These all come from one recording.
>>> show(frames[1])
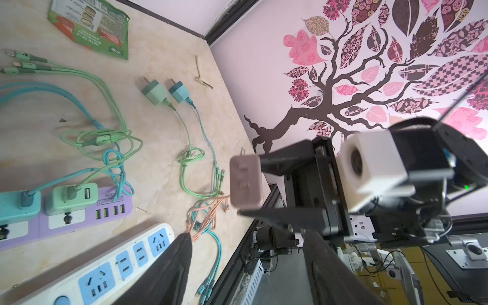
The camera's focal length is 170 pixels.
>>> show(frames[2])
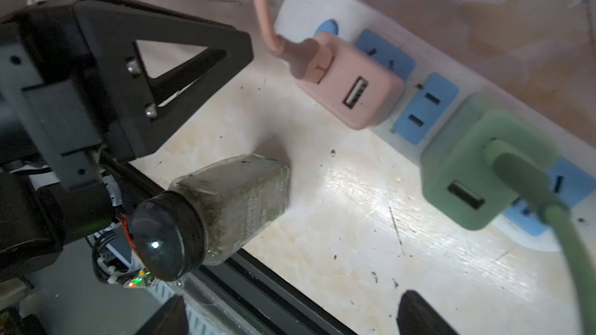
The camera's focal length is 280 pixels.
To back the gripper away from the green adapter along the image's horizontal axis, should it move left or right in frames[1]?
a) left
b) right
b

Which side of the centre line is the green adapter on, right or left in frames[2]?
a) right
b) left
a

